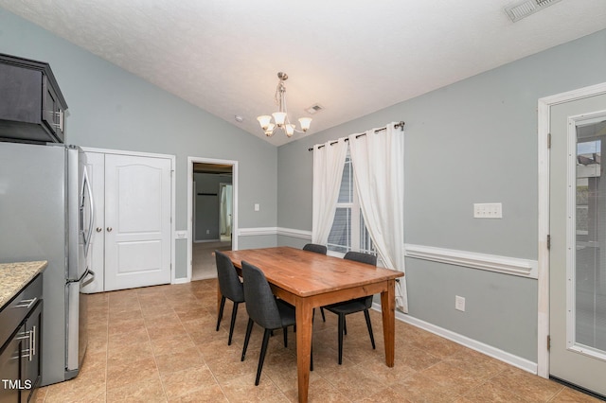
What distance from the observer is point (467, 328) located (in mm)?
2688

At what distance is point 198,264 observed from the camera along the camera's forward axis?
631 cm

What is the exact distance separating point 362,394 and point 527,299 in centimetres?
150

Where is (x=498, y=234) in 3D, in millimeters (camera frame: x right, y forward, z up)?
(1650, 2477, -276)

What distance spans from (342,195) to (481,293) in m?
2.07

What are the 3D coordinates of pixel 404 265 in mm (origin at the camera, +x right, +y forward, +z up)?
(1124, 3240, -706)

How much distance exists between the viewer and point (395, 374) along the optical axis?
2.24 meters

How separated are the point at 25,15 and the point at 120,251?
3.22 metres

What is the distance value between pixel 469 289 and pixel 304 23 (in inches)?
110

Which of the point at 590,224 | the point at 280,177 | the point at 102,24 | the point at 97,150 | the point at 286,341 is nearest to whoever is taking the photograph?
the point at 590,224

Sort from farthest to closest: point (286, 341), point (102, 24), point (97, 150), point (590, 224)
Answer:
point (97, 150) → point (102, 24) → point (286, 341) → point (590, 224)

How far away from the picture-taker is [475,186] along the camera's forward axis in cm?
265

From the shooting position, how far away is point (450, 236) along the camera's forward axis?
284 cm

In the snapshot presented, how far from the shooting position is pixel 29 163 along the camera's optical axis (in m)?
2.03

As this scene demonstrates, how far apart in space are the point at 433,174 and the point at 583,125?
1.16 metres

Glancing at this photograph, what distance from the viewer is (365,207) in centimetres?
360

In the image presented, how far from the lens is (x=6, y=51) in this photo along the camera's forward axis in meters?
3.63

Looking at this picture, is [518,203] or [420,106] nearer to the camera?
[518,203]

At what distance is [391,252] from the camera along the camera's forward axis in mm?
3316

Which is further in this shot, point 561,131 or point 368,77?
point 368,77

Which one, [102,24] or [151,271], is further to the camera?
[151,271]

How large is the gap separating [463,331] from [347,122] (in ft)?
9.19

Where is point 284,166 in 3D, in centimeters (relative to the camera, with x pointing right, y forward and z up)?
(-35, 554, 65)
